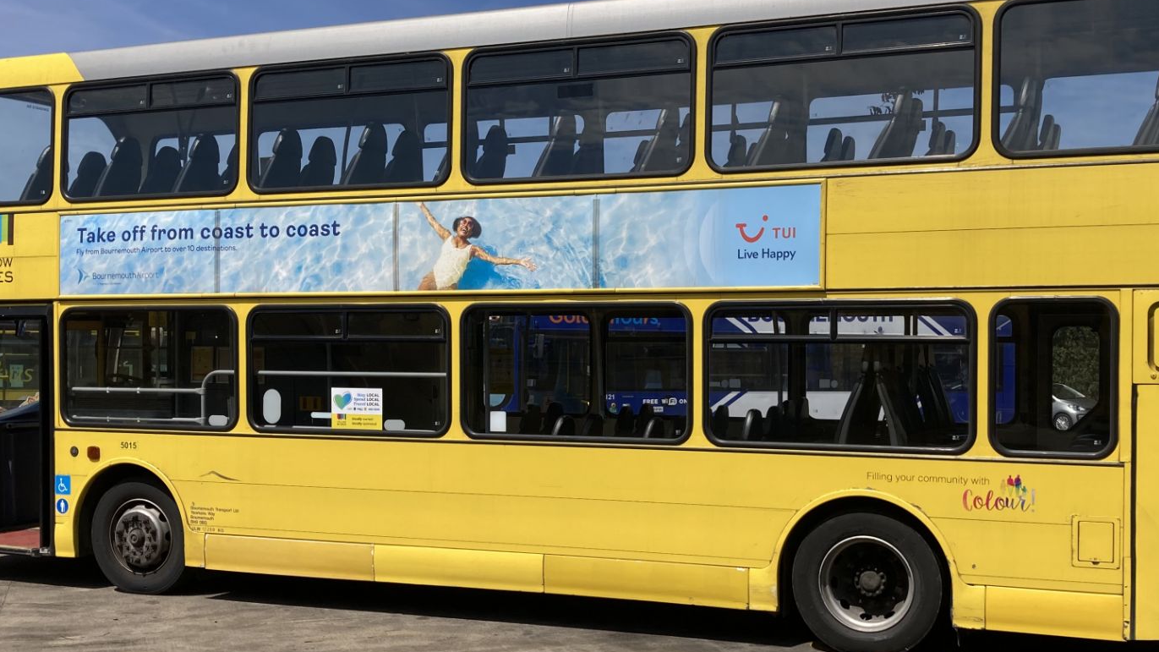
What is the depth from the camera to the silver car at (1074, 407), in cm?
755.9
